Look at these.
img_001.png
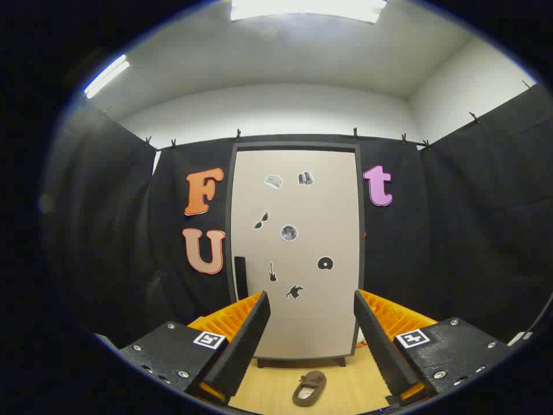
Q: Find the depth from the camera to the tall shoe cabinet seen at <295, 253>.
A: Around 481 mm.
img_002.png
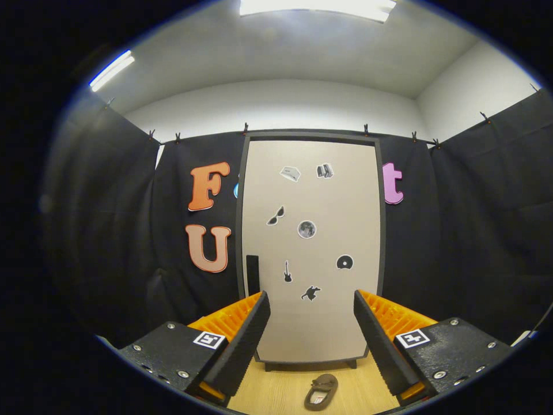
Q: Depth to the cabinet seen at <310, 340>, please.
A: Around 403 mm.
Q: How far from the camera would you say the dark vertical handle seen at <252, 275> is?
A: The camera is 426 mm from the dark vertical handle seen at <252, 275>.
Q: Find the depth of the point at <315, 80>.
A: I'd say 1510 mm.
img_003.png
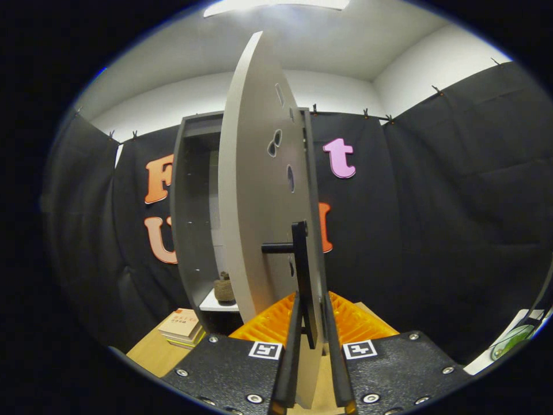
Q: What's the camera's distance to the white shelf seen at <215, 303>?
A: I'd estimate 472 mm.
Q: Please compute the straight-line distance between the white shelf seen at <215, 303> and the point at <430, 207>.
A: 1080 mm
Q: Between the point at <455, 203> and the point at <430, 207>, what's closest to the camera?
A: The point at <455, 203>, by the look of it.
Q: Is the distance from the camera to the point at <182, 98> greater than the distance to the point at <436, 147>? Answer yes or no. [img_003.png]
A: yes
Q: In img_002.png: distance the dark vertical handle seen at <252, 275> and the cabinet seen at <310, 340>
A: That's roughly 281 mm.
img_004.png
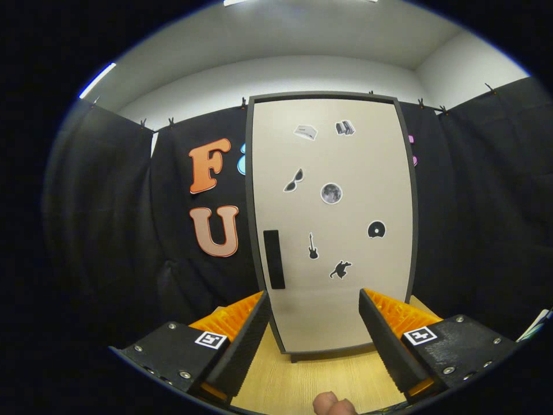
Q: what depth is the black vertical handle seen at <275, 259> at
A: That's 400 mm.
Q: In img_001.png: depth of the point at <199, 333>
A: About 74 mm.
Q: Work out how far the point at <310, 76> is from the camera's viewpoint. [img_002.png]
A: Approximately 1481 mm.
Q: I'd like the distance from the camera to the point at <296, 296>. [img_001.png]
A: Roughly 462 mm.
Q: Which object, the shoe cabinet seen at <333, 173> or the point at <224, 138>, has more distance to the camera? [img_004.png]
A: The farther one is the point at <224, 138>.
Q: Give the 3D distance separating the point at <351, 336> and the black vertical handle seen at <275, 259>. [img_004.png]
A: ~354 mm
